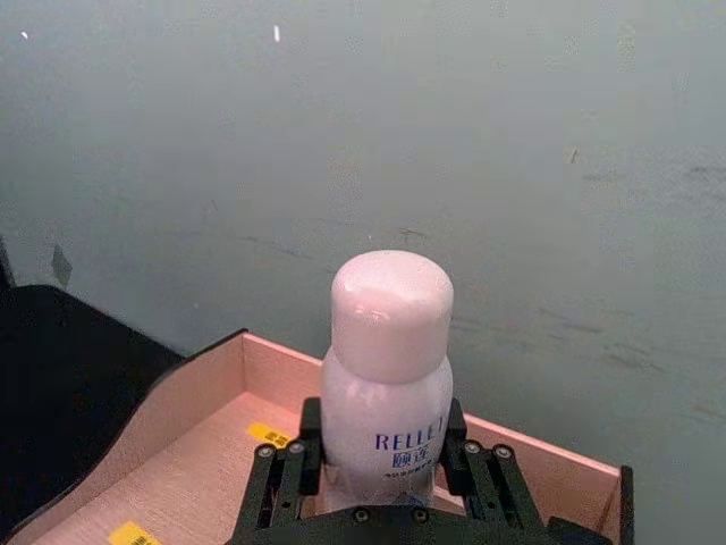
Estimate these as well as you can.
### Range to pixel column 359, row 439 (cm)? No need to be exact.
about 13 centimeters

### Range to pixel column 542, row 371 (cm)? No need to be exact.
about 32 centimeters

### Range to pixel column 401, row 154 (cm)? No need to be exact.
about 33 centimeters

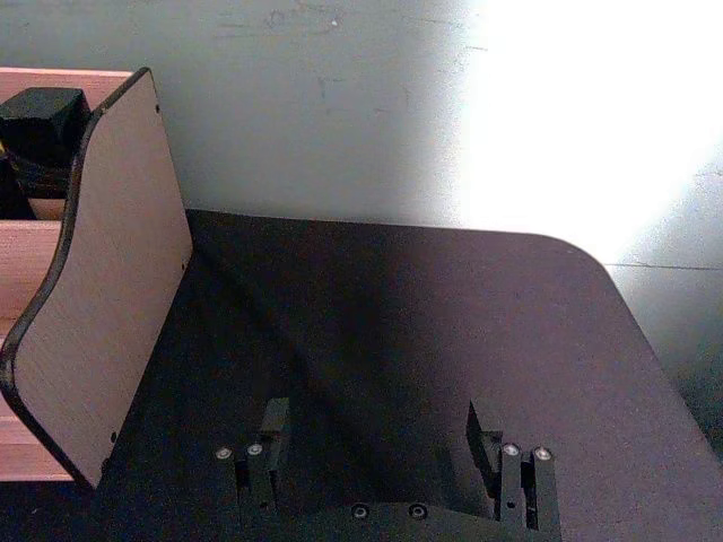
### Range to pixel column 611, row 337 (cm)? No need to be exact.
about 30 centimeters

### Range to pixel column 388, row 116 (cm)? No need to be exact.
about 35 centimeters

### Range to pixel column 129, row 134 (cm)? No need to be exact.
about 24 centimeters

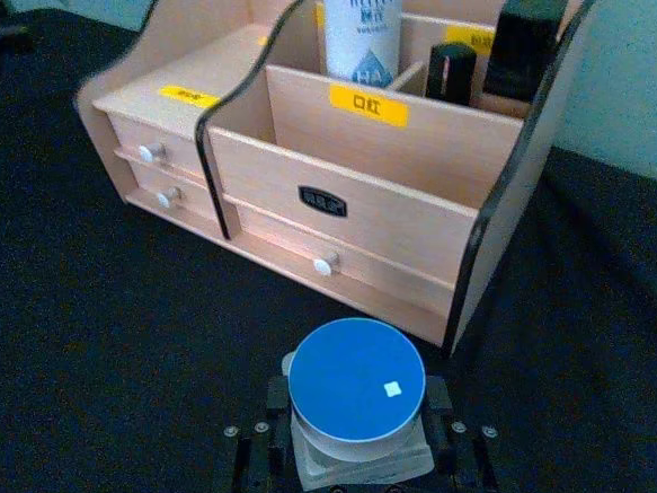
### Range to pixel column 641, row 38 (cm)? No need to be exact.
about 31 centimeters

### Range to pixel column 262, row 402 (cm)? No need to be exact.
about 23 centimeters

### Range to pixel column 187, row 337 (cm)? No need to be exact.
about 26 centimeters

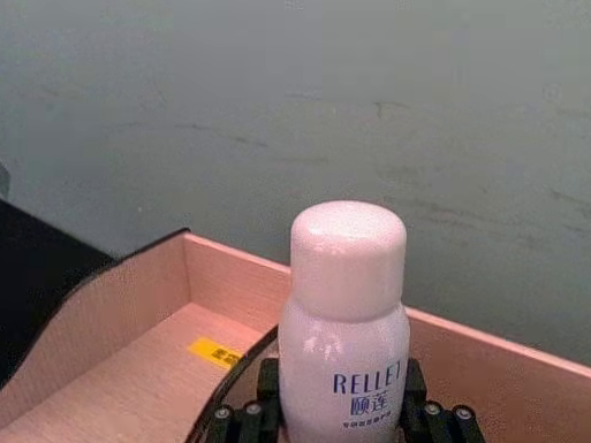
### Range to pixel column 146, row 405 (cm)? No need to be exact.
about 24 centimeters

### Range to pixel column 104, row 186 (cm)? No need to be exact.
about 52 centimeters

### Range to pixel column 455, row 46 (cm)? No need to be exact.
about 24 centimeters

